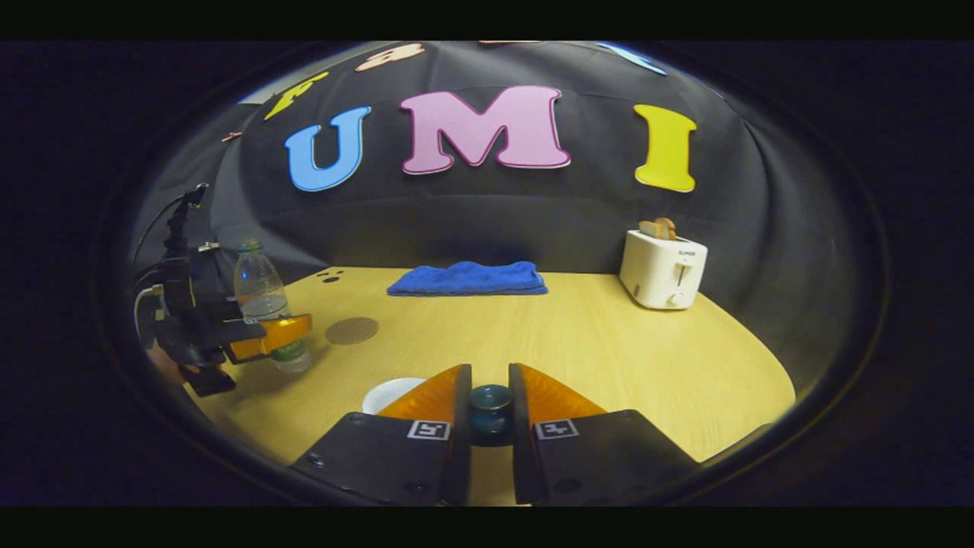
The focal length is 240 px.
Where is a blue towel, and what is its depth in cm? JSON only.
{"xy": [472, 278], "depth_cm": 58.6}
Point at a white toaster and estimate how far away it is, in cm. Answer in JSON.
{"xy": [660, 272], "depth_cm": 36.9}
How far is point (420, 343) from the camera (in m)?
0.365
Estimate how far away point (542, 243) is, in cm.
60.1
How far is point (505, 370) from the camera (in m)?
0.300
